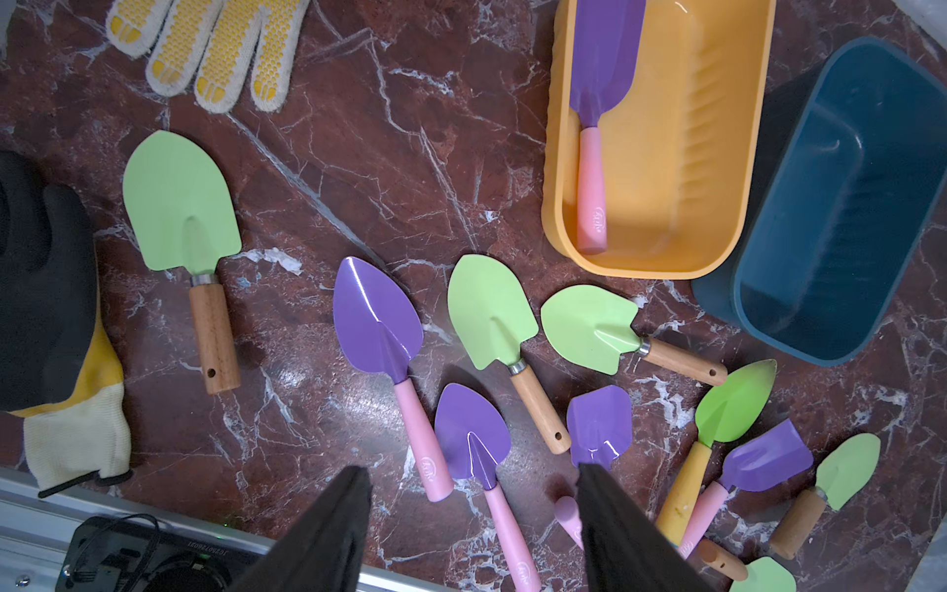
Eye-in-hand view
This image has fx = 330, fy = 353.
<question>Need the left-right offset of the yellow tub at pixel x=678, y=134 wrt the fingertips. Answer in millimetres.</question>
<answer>Right 199 mm.</answer>
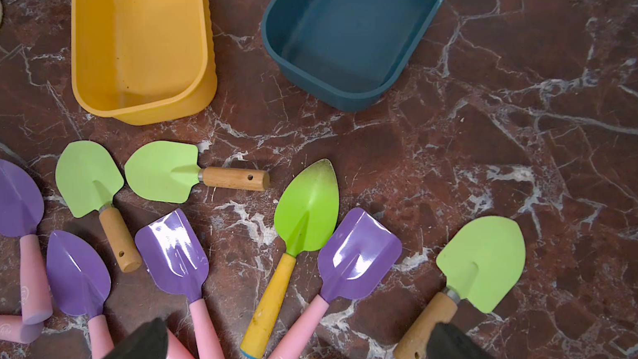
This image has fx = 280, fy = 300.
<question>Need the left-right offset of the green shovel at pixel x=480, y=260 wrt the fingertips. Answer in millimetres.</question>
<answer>Right 203 mm.</answer>
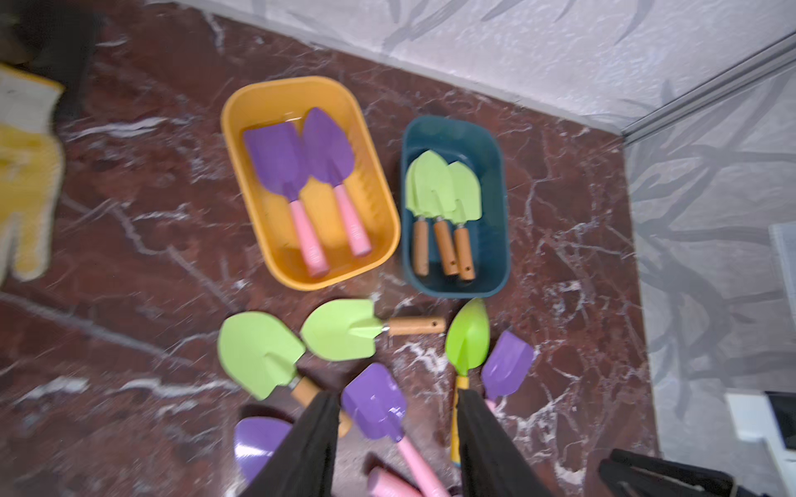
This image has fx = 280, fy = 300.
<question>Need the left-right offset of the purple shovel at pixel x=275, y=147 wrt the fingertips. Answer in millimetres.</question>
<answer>Left 162 mm.</answer>
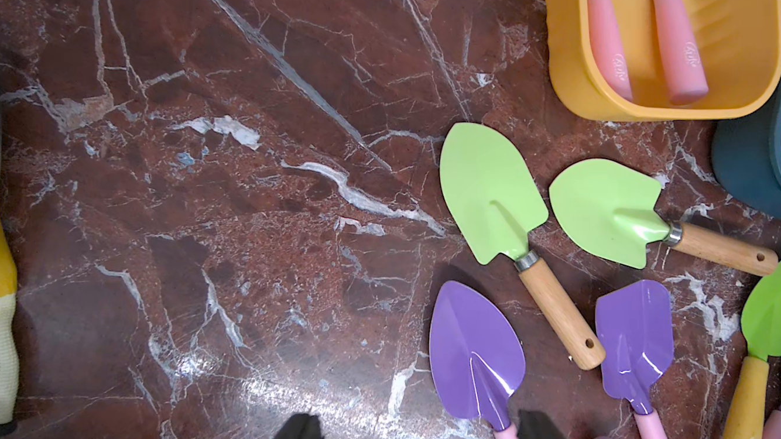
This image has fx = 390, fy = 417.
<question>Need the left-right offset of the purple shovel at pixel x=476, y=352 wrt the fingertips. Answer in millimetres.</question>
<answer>Right 44 mm.</answer>
